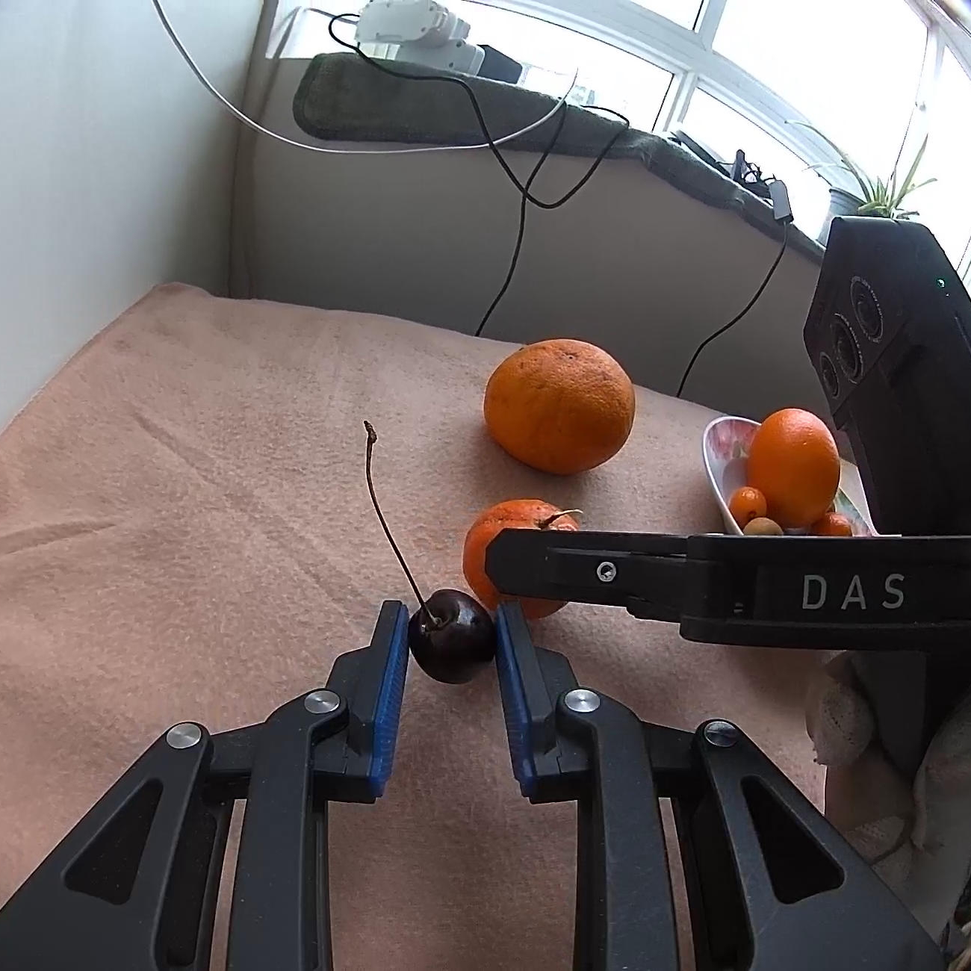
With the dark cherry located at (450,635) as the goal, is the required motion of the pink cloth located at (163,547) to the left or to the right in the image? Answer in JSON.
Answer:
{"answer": "right"}
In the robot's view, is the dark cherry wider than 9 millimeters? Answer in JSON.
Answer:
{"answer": true}
